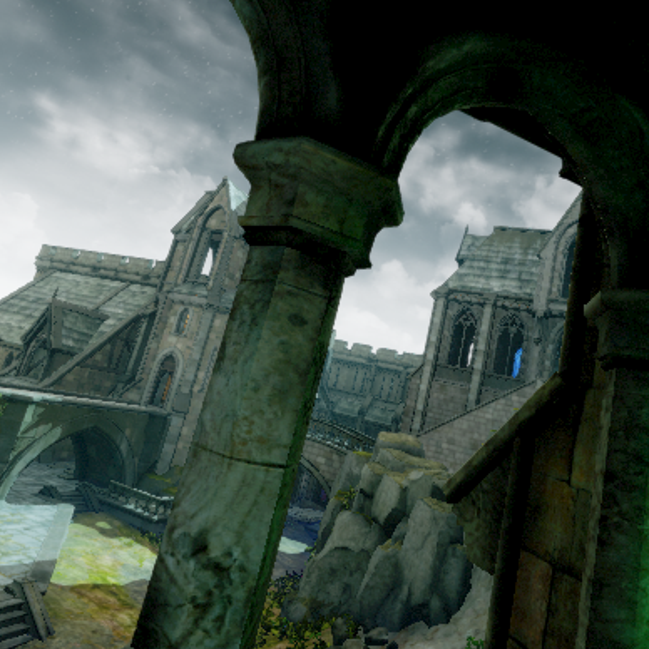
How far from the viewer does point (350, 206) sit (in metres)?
1.35

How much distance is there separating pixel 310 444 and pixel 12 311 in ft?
90.4

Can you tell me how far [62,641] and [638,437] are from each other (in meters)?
20.3

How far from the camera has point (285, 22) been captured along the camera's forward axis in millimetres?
1390

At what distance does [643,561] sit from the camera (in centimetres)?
167

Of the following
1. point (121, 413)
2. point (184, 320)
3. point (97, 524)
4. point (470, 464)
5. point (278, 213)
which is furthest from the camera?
point (184, 320)

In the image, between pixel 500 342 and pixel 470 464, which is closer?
pixel 470 464

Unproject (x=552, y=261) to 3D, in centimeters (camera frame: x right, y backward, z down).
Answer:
(1521, -3415, -431)

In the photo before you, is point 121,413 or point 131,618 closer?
point 131,618

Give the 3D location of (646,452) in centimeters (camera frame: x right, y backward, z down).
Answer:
(105, -172, 41)

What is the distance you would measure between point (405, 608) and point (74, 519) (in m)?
19.0

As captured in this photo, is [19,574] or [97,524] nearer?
[19,574]

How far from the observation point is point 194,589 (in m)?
1.24

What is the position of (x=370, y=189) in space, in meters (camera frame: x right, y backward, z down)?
(0.12, -1.34, -0.35)

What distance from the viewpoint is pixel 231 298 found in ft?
125

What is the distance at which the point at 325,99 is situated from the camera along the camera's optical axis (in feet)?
4.36

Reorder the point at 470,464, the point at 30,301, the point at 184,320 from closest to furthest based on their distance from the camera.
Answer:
the point at 470,464, the point at 184,320, the point at 30,301

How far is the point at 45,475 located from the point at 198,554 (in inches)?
1481

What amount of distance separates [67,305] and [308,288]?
41744 millimetres

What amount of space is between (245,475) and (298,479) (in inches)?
2010

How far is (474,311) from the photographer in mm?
36909

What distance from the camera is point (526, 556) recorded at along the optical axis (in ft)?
7.52

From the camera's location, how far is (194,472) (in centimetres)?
131
